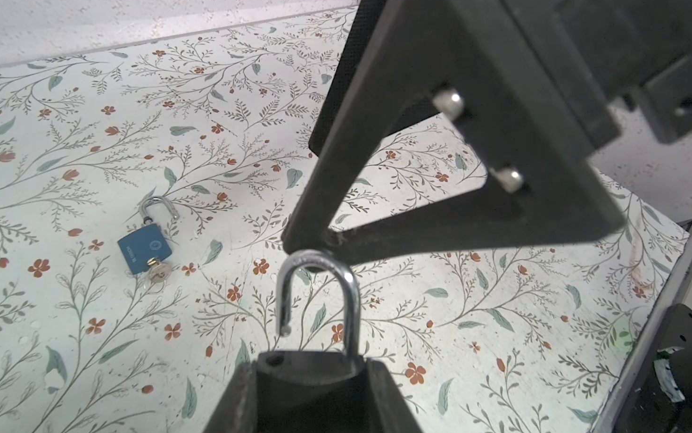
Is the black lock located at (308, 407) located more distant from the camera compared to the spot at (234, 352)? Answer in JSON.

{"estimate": false}

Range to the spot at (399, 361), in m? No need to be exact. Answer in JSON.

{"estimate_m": 0.30}

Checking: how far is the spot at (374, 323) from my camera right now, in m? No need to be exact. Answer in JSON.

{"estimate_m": 0.31}

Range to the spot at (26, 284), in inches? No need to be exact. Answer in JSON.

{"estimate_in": 10}

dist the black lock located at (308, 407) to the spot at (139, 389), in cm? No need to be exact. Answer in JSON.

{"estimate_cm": 22}

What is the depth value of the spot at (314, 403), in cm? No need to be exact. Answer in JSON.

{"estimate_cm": 9}

